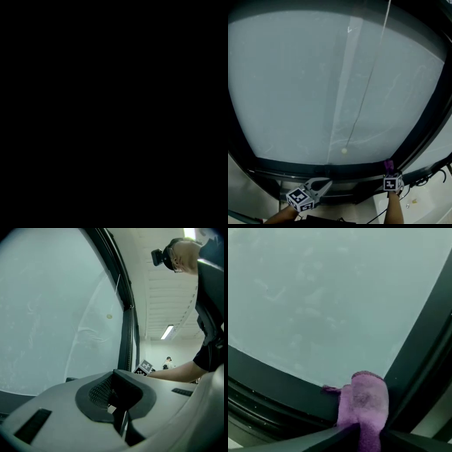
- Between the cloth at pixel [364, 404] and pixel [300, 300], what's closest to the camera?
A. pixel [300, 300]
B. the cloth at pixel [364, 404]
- B
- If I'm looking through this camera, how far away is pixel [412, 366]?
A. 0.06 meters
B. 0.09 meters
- B
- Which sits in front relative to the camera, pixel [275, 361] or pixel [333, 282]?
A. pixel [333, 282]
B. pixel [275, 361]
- A
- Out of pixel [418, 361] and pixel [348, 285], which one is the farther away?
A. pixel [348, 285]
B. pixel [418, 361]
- A
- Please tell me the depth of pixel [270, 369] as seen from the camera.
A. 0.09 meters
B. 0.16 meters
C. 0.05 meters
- B
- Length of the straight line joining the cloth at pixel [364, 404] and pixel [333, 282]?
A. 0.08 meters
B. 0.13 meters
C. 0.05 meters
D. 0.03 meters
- B
